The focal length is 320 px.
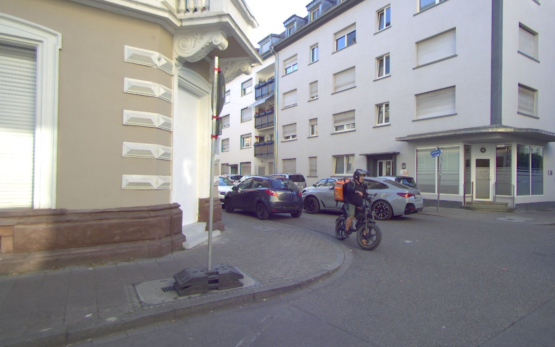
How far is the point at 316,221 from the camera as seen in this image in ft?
33.5

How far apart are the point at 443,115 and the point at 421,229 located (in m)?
8.93

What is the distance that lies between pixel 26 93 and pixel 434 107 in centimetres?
1611

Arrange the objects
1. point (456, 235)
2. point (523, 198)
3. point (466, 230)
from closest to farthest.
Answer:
point (456, 235)
point (466, 230)
point (523, 198)

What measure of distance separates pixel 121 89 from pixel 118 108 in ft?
1.03

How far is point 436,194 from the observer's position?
1548 cm

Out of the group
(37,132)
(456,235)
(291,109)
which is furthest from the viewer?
(291,109)

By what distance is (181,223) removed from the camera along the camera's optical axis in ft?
23.6

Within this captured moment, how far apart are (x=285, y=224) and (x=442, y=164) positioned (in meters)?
10.0

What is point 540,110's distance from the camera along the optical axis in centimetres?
1575

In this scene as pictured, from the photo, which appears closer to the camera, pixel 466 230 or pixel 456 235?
pixel 456 235

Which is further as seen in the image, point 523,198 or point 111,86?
point 523,198

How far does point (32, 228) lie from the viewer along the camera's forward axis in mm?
4741

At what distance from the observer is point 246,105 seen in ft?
102

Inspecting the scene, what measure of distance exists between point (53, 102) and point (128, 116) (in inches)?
41.3

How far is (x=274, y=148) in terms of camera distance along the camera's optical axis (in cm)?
2818

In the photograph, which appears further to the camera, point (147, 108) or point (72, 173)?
point (147, 108)

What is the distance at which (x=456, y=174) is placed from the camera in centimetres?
1462

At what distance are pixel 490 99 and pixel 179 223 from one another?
45.0 feet

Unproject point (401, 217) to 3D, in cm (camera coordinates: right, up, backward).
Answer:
(422, -143, -1062)

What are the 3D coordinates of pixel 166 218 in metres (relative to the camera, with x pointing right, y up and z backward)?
(-2.09, -0.82, -6.04)

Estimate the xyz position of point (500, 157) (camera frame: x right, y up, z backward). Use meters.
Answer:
(12.86, 0.86, -17.88)

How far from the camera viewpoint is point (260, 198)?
423 inches
